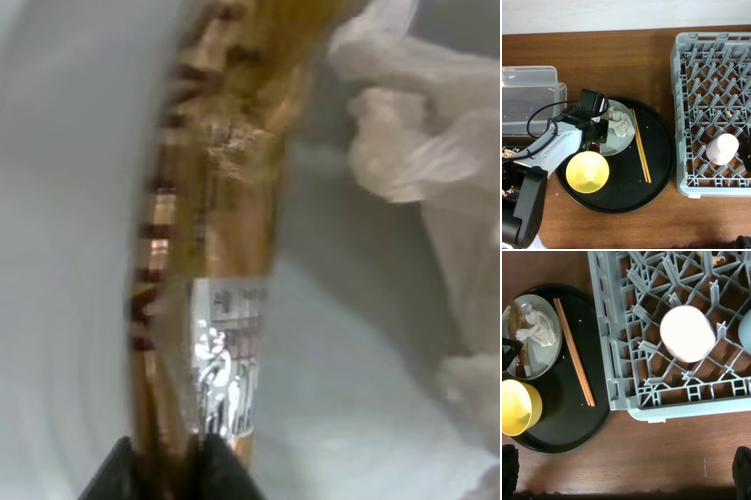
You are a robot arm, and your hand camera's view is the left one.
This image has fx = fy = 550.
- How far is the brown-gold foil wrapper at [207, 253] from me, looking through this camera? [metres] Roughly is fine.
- Depth: 0.10 metres.
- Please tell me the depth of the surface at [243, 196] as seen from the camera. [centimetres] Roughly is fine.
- Approximately 11 centimetres.
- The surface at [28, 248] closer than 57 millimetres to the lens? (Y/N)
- N
